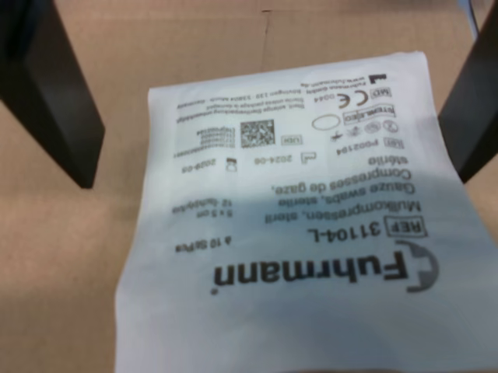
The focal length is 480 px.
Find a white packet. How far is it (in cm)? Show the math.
Pixel: (312, 236)
Edge pixels: (139, 214), (474, 211)
Size in pixels = √((474 − 139)² + (214 − 211)²) = 335 px
Real size ≈ 6.6 cm
Distance = focal length × real size ÷ size in pixels = 480 × 6.6 ÷ 335 = 9.5 cm
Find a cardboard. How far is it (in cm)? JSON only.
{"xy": [66, 236], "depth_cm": 13.3}
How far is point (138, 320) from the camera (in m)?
0.083
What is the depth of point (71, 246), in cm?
13.1
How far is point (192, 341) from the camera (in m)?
0.080
